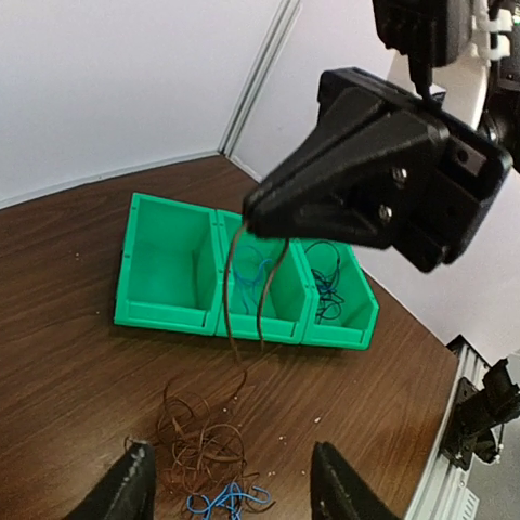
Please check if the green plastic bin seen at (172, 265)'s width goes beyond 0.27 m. Nope.
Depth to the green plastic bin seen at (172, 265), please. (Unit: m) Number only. 0.52
